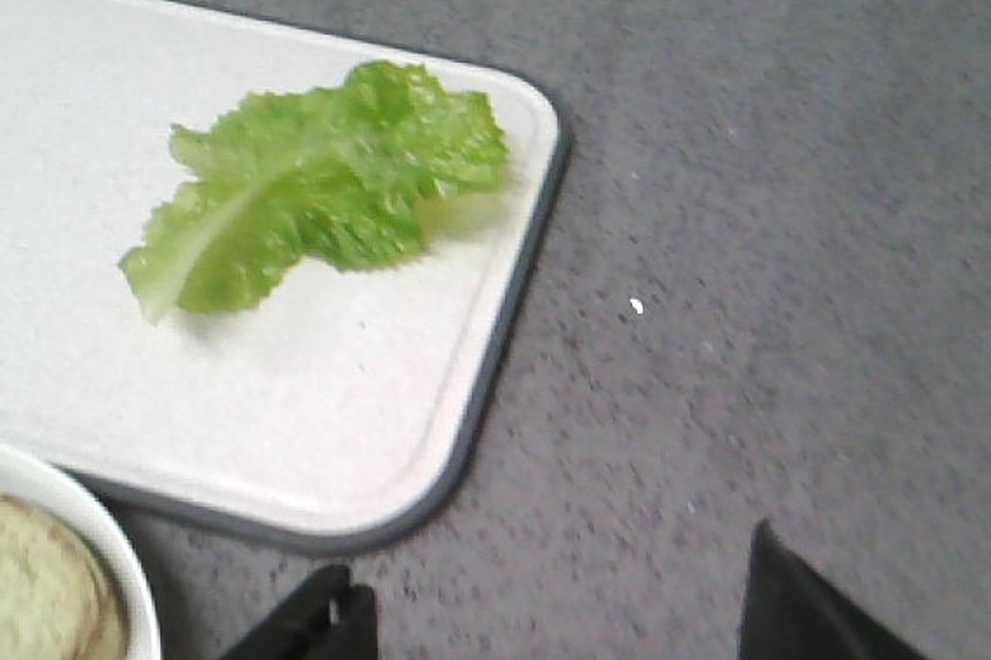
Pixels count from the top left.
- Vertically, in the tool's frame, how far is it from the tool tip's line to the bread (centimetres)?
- 7.1 cm down.
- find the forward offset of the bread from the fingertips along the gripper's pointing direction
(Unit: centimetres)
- 9.2 cm.
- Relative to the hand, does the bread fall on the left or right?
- Left.
